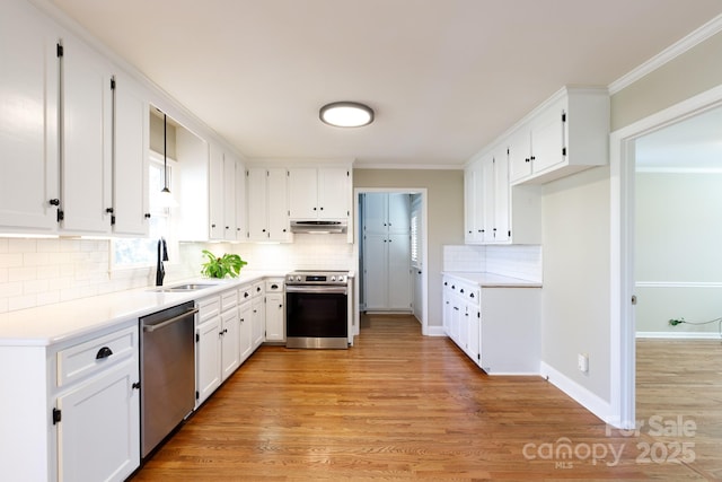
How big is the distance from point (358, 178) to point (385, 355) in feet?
8.02

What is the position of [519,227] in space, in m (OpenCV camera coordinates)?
(1.60, -0.14, 3.21)

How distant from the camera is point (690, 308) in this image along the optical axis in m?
4.35

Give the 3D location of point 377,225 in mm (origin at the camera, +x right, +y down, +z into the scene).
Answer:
(316, -305, 6137)

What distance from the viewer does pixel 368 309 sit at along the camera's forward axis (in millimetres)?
6109

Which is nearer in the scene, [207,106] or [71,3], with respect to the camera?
[71,3]

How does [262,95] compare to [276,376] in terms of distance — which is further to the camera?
[276,376]

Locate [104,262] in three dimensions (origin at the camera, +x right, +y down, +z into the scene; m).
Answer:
(-1.91, 0.16, 2.36)

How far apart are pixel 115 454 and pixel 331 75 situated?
250 cm

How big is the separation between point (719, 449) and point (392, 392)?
2.15 meters

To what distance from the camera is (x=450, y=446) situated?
206 cm

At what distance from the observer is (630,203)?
2.21m

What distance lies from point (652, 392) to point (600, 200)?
1830 millimetres

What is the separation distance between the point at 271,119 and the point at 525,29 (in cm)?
211

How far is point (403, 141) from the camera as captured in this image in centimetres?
359

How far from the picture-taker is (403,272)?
610cm

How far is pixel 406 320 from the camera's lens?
553cm

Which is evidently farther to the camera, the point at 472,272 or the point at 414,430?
the point at 472,272

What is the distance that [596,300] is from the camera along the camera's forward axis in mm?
2453

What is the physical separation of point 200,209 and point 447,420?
295cm

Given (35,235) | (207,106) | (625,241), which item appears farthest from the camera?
(207,106)

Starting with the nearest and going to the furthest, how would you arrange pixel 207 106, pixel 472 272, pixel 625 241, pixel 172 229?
pixel 625 241 < pixel 207 106 < pixel 172 229 < pixel 472 272

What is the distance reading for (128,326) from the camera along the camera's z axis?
1.70 metres
